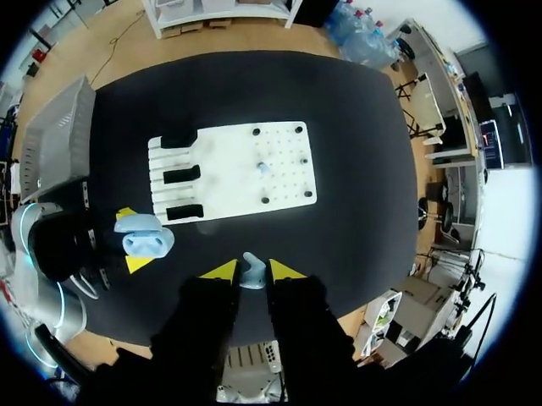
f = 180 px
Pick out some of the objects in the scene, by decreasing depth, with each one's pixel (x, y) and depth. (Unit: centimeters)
1. white storage bin: [381, 310], 101.5 cm
2. white pegboard tray: [246, 168], 30.2 cm

